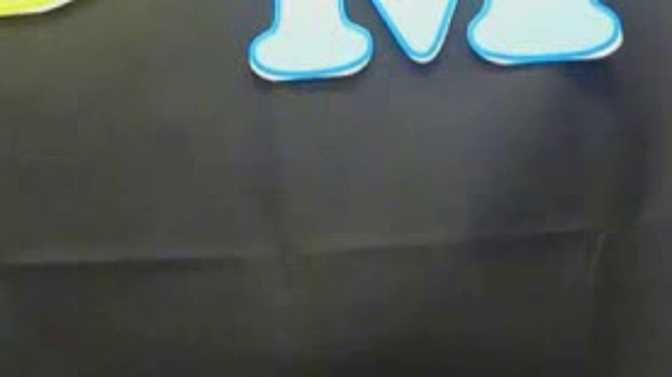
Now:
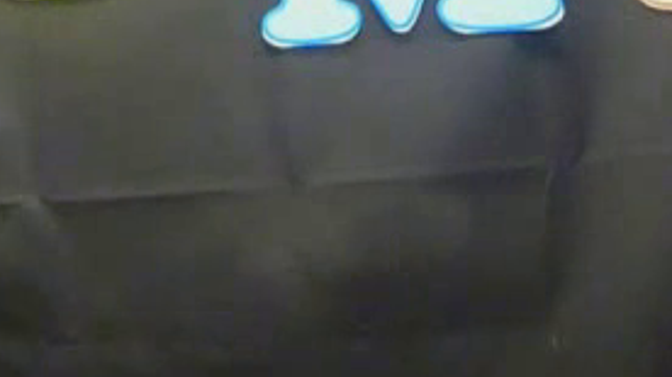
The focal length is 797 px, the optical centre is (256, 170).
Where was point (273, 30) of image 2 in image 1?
[264, 58]
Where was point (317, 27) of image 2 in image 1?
[318, 56]
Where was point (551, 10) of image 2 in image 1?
[607, 35]
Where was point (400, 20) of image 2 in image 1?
[421, 47]
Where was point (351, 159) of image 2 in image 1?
[359, 217]
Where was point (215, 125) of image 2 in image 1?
[191, 174]
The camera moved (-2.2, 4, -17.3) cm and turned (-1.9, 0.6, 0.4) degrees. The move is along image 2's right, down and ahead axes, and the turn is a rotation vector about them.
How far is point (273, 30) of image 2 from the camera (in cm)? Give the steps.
In image 1: (264, 58)
Lens distortion: too large to triangulate
Depth ~ 91.5 cm
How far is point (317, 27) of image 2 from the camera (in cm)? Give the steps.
In image 1: (318, 56)
Lens distortion: too large to triangulate
Depth ~ 91.0 cm
